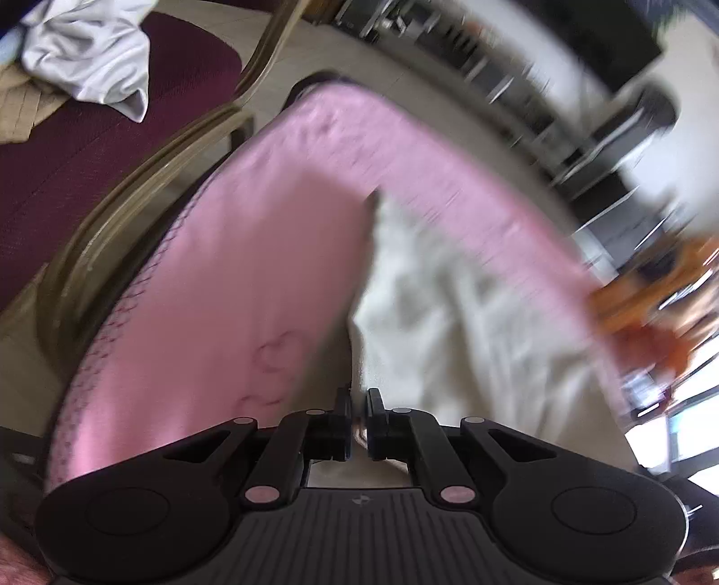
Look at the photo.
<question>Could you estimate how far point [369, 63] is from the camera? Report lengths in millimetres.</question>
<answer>around 1411mm</answer>
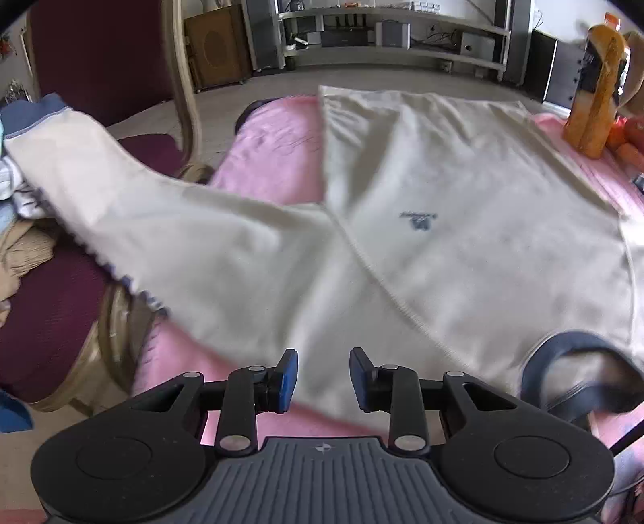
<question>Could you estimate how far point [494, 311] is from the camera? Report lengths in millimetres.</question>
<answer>around 185mm</answer>
